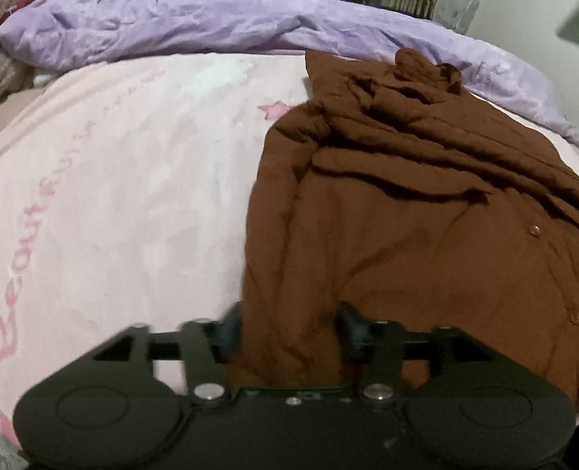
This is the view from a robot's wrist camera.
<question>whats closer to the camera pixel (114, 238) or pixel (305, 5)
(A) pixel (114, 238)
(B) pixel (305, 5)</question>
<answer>A</answer>
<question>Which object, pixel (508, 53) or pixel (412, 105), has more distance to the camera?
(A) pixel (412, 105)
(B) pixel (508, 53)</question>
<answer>B</answer>
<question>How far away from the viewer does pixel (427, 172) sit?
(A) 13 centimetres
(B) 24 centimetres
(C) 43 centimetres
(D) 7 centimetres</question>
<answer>B</answer>
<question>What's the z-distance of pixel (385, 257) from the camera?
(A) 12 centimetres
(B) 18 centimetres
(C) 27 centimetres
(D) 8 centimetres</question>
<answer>B</answer>
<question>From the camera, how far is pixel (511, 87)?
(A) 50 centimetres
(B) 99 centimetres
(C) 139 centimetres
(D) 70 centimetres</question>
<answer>A</answer>
